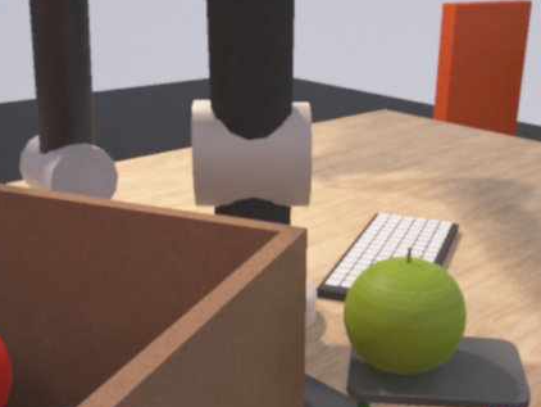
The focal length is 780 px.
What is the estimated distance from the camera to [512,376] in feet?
1.638

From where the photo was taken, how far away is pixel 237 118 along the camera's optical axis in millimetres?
768

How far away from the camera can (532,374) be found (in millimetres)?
756

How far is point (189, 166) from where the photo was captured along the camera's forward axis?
1.483 m

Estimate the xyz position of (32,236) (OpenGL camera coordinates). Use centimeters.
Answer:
(-17.3, -2.5, -59.2)

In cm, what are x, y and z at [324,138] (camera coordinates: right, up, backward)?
(12.0, 14.2, -171.7)

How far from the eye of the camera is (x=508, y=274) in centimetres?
100.1

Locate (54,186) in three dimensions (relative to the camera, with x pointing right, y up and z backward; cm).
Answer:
(-20.8, 1.5, -78.7)

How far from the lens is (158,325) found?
1.881 ft

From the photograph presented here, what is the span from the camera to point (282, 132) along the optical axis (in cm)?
77.9

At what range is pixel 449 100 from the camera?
2.381 m

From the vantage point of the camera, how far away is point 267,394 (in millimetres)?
485
